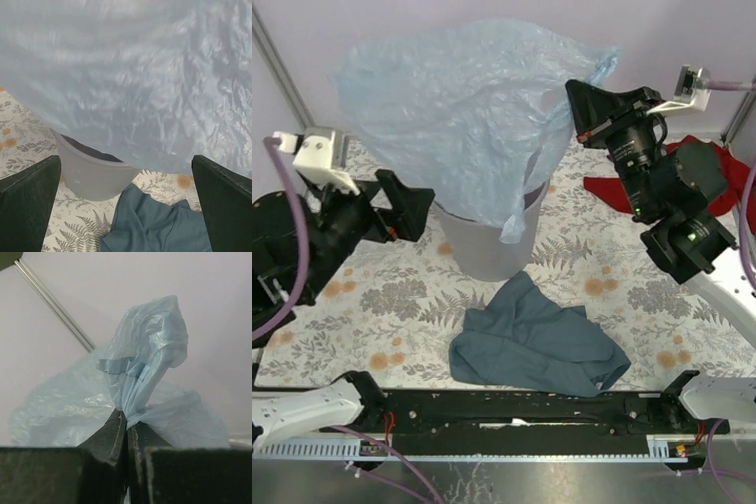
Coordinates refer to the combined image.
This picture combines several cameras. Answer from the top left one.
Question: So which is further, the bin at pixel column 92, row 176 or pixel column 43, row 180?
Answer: The bin at pixel column 92, row 176.

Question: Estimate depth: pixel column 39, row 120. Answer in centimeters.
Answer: 67 cm.

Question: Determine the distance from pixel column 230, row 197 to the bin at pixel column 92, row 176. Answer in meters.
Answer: 0.34 m.

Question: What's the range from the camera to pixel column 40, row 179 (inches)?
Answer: 4 in.

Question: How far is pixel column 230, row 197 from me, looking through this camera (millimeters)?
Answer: 94 mm.

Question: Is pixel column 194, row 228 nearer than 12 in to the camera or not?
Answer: Nope.

